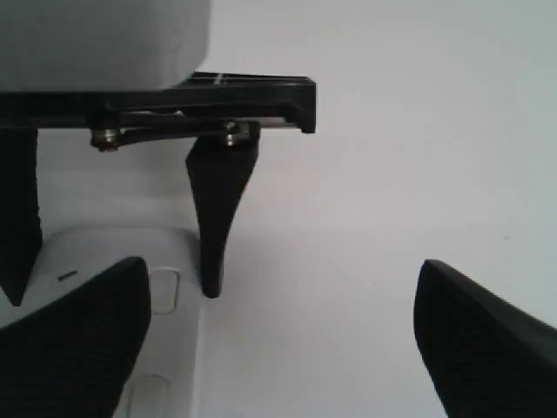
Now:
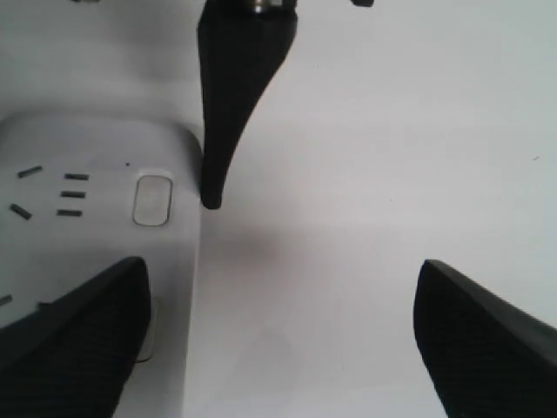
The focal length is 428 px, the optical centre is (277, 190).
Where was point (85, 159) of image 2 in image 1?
[111, 262]
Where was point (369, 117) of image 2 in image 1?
[347, 212]
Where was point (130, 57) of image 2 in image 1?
[150, 180]
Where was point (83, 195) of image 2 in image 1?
hidden
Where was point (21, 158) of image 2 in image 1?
[62, 265]
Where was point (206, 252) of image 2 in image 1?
[209, 337]
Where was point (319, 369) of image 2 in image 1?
out of view
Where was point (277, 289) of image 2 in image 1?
[271, 368]
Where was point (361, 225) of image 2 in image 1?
[345, 307]
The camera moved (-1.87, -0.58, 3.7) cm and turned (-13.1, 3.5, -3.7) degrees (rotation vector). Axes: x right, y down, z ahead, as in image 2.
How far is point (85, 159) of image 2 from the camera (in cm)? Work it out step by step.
Same point in image 1: (111, 262)
Lens distortion: small
Without the rotation = (111, 262) rotated by (13.1, -3.5, 3.7) degrees = (81, 152)
Disparity in y = 152 - 159 = -7 px, too small to triangulate
Depth by eye ≈ 14.7 cm
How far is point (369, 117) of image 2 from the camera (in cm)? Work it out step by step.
Same point in image 1: (347, 212)
Lens distortion: small
Without the rotation = (347, 212) rotated by (13.1, -3.5, 3.7) degrees = (323, 117)
Disparity in x = 323 - 369 = -46 px
Pixels from centre = 323 - 277 = 46 px
Depth = (focal length * move right - pixels from centre * move ahead) / disparity = (428 * (-1.87) - 46 * 3.7) / (-46) = (-800.36 - 170.2) / (-46) = -970.56 / (-46) = 21.1 cm
